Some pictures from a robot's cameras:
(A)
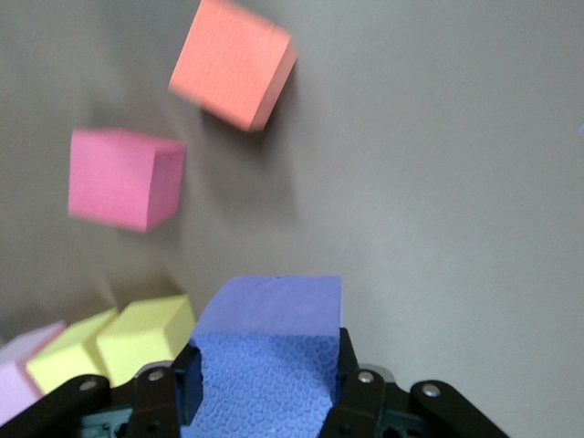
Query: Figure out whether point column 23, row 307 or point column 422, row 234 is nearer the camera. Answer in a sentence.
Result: The closer one is point column 422, row 234.
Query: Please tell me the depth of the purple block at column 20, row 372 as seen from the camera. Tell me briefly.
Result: Roughly 30.0 centimeters.
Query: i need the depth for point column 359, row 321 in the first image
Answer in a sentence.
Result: I'd say 33.5 centimeters.
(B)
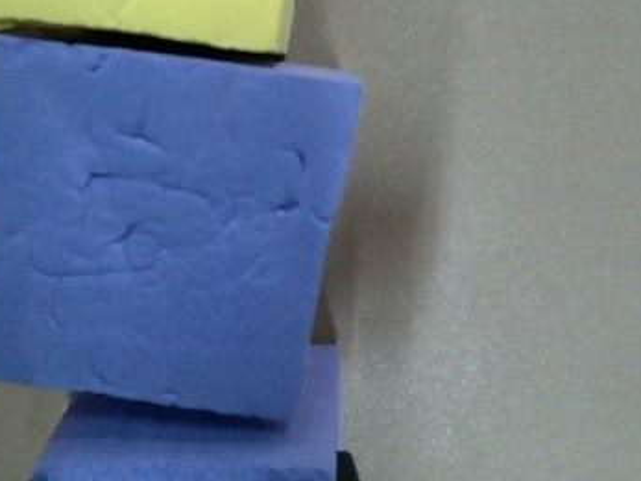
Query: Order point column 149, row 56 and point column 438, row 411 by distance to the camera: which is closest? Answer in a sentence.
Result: Point column 149, row 56 is in front.
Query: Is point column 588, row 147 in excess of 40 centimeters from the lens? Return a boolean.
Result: false
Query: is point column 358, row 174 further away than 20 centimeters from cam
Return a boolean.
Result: false
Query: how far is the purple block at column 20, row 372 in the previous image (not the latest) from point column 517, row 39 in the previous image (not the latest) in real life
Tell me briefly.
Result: Around 48.2 centimeters.
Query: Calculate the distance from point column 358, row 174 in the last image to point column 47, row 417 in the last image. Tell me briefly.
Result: About 10.4 centimeters, straight-line.
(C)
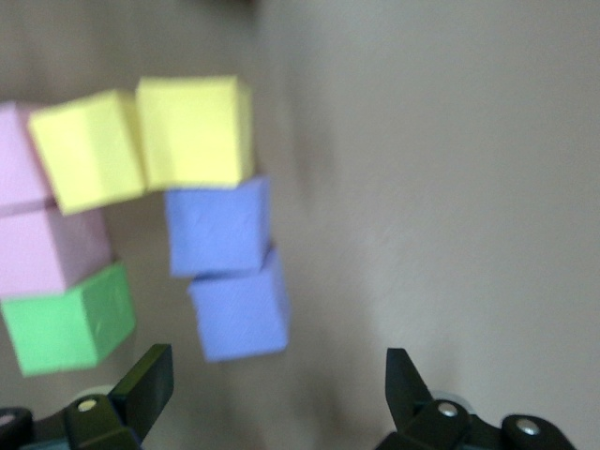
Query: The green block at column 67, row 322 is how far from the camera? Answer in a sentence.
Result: It's about 25.7 centimeters away.
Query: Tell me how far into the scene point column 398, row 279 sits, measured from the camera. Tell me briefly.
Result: Approximately 30.5 centimeters.
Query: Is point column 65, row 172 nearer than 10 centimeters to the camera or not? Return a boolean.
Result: false
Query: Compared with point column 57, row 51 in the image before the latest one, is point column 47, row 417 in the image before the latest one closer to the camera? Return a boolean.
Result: false
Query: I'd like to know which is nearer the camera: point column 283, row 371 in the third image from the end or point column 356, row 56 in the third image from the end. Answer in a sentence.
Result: Point column 283, row 371 in the third image from the end is the nearer one.
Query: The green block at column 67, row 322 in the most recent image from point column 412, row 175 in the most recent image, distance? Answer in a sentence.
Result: That's roughly 27.7 centimeters.
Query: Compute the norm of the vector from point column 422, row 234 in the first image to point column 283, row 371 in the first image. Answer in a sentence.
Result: It comes to 21.0 centimeters.
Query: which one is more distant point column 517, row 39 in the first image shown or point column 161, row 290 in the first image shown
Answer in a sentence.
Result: Point column 161, row 290 in the first image shown is deeper.
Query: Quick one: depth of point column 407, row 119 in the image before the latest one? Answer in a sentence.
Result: It's 16.7 centimeters away.
